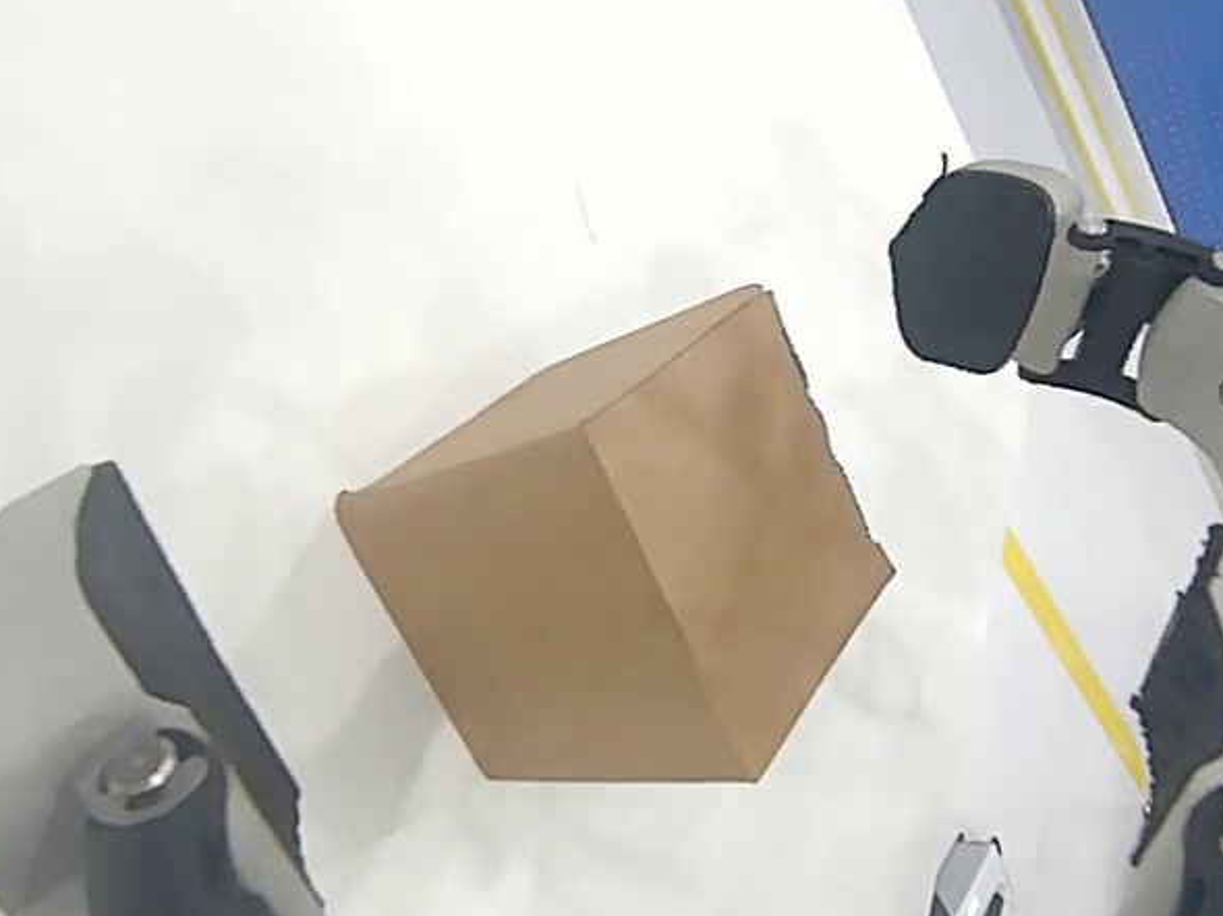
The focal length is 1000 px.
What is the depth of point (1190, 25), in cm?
270.0
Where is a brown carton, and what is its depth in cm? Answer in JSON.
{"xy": [629, 570], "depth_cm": 18.7}
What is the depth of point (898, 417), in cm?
46.7
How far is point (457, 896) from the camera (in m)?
0.234
